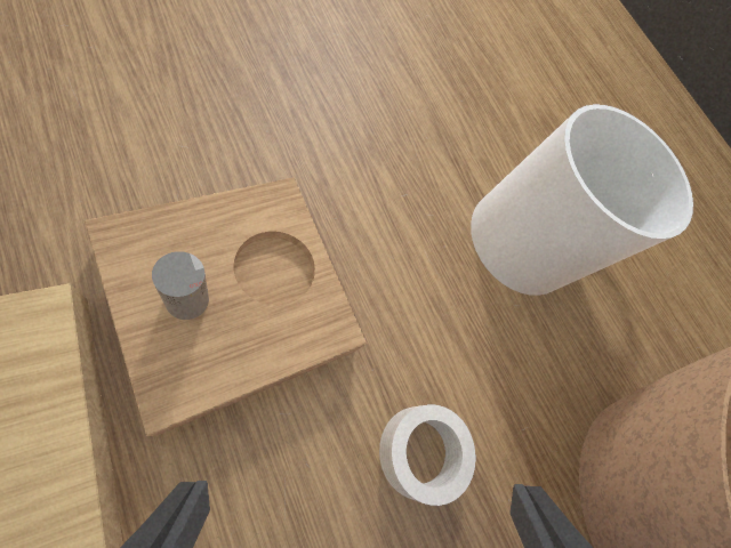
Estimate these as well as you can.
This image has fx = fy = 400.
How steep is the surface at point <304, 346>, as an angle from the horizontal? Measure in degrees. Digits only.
0
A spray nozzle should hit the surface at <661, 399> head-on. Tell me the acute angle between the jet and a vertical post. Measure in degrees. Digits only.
76
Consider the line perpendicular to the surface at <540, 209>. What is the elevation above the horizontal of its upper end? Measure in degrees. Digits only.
0
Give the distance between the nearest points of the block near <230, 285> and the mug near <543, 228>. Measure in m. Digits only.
0.114
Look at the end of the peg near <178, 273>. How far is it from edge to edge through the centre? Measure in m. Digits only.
0.019
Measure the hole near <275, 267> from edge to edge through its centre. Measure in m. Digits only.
0.042
